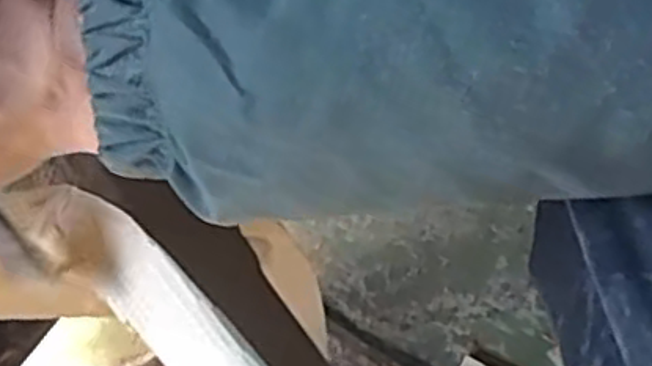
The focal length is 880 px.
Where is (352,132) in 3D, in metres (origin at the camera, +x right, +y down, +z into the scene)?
(0.007, -0.014, 0.242)

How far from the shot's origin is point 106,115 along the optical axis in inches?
11.02

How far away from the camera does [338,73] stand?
0.776ft

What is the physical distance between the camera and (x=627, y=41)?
0.221m

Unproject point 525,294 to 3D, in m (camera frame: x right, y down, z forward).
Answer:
(0.193, 0.109, 0.866)

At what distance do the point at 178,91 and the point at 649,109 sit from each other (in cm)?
12.6

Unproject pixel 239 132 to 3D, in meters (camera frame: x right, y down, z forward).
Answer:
(-0.025, -0.014, 0.249)

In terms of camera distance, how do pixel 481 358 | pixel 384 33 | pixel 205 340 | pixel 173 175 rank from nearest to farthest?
1. pixel 384 33
2. pixel 173 175
3. pixel 205 340
4. pixel 481 358

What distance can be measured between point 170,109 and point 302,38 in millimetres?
46

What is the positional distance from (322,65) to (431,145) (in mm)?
37

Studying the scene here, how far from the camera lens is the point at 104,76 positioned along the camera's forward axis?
10.76 inches

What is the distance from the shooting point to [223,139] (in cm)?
25.1

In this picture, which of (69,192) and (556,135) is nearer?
(556,135)

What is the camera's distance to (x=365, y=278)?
0.874m

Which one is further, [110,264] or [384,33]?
[110,264]

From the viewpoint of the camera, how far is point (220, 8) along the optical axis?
243mm

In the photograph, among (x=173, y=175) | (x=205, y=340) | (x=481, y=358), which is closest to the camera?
(x=173, y=175)

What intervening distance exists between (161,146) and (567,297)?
17.0 centimetres

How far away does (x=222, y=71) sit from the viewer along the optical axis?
245 mm

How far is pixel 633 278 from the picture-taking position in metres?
0.290

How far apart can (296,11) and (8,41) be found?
10.3 cm

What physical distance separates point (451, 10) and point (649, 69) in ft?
0.166

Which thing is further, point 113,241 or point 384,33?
point 113,241
